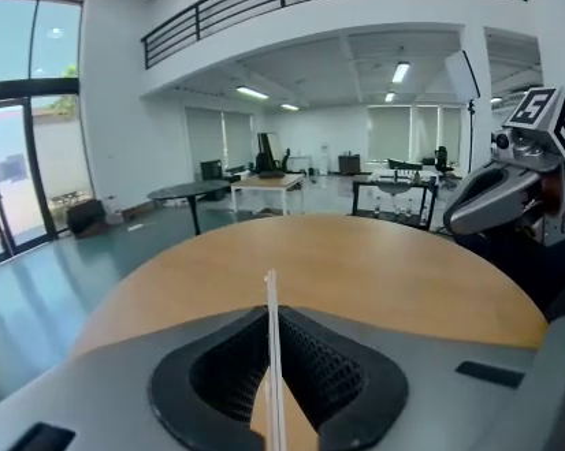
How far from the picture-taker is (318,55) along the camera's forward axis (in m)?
2.577

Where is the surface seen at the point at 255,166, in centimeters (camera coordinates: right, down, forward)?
(-88.2, -193.0, 647.5)

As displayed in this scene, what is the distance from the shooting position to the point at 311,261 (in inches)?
20.48

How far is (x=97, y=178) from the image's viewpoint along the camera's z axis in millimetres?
2591

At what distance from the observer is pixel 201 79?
3181 mm

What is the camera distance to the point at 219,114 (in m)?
4.824

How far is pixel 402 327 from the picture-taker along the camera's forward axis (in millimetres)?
315

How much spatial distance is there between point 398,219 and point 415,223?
201 millimetres

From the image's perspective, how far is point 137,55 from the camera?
250.9cm

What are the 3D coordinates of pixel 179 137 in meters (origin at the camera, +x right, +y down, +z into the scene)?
(-2.185, -1.875, 3.867)

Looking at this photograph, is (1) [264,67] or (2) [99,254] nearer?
(2) [99,254]

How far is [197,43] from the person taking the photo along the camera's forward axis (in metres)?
2.115

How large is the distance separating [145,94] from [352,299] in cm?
435.3

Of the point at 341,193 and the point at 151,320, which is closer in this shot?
the point at 151,320

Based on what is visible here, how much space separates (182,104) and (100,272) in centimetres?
375.7

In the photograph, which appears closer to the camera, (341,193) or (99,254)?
(99,254)

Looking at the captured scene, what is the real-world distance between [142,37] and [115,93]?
1.239m
